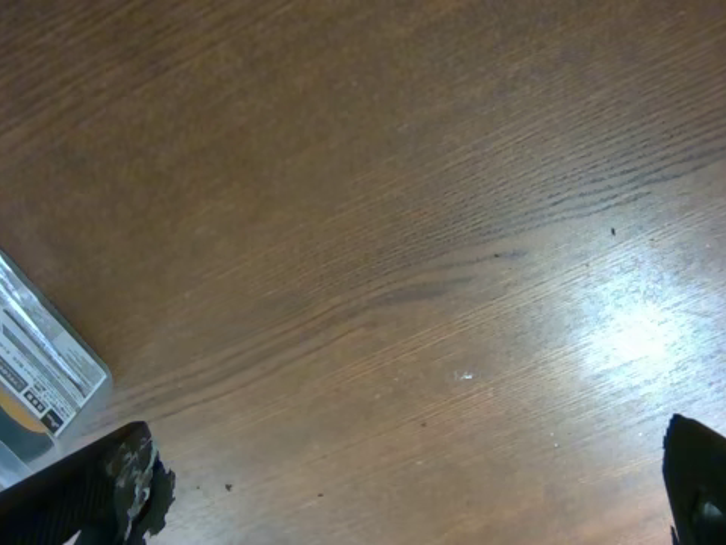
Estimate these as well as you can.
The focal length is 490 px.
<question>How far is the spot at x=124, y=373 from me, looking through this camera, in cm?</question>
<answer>approximately 31 centimetres</answer>
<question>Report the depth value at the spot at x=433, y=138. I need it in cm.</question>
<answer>approximately 26 centimetres</answer>
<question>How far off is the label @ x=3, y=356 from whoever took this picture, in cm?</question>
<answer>approximately 24 centimetres</answer>
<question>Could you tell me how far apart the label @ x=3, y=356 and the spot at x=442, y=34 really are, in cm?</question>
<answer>approximately 26 centimetres</answer>
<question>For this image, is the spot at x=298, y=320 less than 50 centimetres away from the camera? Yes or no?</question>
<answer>yes</answer>
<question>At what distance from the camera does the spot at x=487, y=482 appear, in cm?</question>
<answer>approximately 34 centimetres</answer>
